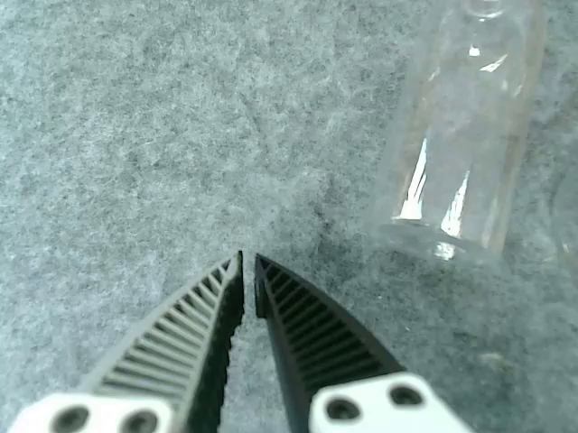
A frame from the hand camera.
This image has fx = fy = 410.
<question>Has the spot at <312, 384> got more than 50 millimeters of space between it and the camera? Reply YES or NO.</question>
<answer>YES</answer>
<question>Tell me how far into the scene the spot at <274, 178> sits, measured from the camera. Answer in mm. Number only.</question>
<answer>149</answer>
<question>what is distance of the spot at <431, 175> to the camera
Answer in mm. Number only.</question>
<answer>144</answer>
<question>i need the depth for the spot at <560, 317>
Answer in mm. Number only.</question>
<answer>135</answer>
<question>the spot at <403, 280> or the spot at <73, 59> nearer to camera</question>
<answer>spot at <403, 280></answer>
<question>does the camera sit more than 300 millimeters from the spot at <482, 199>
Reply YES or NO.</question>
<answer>NO</answer>
